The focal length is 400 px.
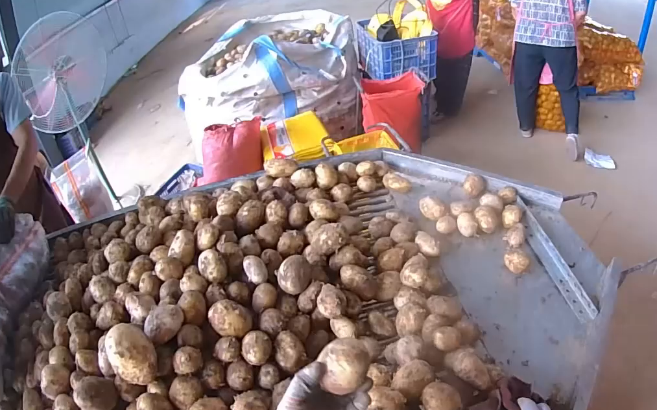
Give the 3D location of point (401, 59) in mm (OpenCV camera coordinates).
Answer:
(380, -855, 2208)

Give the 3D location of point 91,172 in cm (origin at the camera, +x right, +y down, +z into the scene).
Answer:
(-149.9, -23.2, 214.6)

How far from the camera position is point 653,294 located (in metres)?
1.528

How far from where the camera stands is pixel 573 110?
2314mm

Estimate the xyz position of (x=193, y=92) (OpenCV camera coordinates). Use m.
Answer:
(-0.913, -0.716, 2.414)

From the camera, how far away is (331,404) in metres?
0.461

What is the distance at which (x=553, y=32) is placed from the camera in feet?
6.863

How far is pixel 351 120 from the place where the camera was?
242.0 centimetres

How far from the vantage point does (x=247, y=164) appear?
6.006 ft

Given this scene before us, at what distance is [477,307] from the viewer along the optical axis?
0.834m

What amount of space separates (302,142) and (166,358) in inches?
52.90

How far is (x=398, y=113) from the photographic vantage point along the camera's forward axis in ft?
6.298

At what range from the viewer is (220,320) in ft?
2.277
